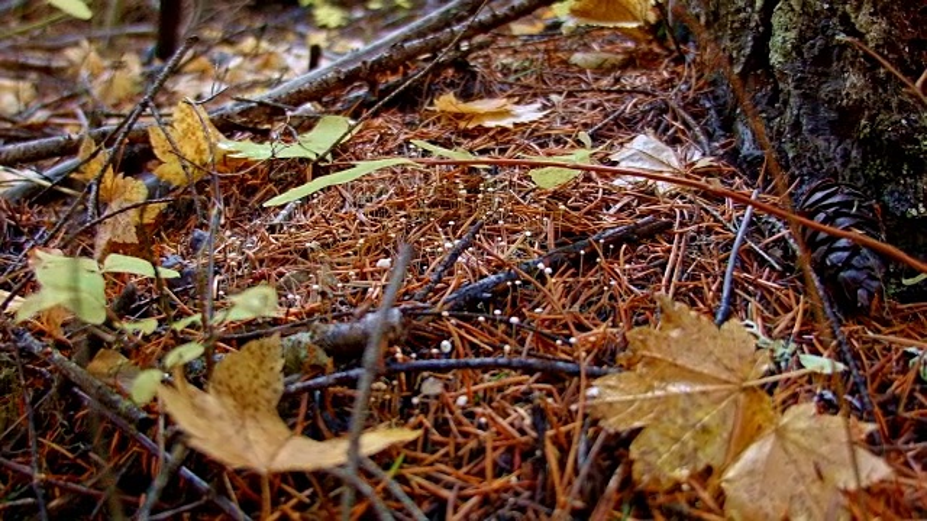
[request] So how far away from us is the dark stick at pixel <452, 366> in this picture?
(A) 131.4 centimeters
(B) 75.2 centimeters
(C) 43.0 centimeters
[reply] (C)
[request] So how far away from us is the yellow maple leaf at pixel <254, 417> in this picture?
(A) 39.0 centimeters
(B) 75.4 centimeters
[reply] (A)
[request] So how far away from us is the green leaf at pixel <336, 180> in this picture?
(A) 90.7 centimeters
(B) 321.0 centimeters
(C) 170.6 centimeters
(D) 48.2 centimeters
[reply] (D)
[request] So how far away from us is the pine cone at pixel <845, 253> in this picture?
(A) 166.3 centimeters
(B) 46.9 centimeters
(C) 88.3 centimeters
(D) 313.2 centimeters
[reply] (B)
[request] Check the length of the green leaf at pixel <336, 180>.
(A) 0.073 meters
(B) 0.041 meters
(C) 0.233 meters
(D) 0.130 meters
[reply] (A)
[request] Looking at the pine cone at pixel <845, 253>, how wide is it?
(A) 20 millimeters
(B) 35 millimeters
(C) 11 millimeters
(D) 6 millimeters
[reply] (B)
